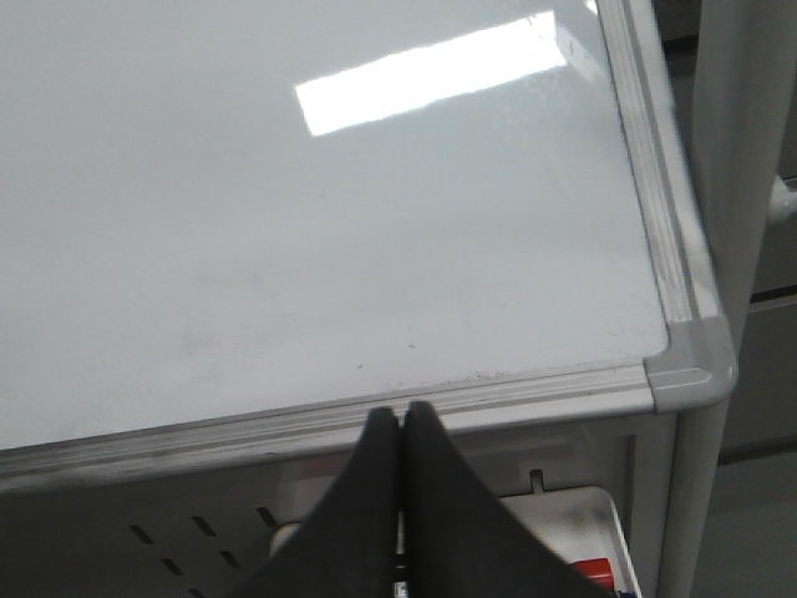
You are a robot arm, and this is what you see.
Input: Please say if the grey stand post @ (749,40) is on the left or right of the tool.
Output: right
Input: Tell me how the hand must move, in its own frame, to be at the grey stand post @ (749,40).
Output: 10.0 cm right, 7.5 cm up and 9.0 cm forward
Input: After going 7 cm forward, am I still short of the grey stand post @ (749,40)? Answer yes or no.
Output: yes
